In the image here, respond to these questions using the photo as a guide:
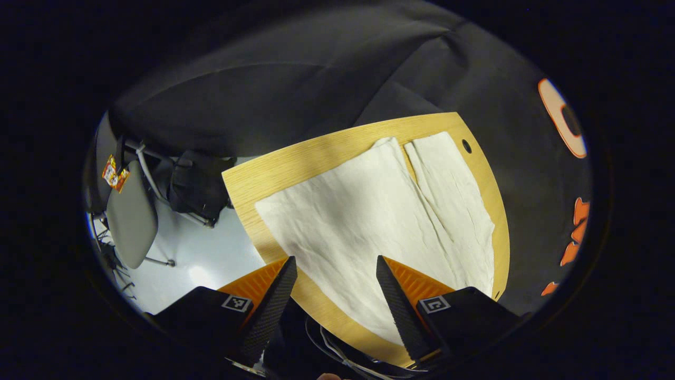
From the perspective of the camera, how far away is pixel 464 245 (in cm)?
22.3

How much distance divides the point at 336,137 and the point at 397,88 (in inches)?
17.71

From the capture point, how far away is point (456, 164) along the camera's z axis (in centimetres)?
24.4

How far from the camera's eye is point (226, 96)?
0.334 metres

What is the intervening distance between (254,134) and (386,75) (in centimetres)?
56.4

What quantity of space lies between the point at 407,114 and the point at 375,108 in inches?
5.08

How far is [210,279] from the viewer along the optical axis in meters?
0.545

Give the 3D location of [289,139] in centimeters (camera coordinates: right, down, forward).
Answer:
(-22.4, -28.8, 73.9)

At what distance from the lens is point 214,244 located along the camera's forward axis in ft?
1.991

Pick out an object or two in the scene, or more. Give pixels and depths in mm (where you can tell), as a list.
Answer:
- grey chair [131,216]
- light wooden table [263,180]
- dark bag [198,184]: 498 mm

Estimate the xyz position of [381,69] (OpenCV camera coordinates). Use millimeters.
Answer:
(134, -417, 361)

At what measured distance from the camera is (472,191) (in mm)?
249

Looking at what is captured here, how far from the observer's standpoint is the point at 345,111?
1.912ft

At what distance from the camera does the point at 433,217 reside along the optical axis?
0.207 meters

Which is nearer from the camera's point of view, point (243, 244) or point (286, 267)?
point (286, 267)

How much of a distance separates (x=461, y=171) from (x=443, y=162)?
62 millimetres

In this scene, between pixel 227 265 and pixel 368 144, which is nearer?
pixel 368 144

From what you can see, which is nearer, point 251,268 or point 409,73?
point 409,73
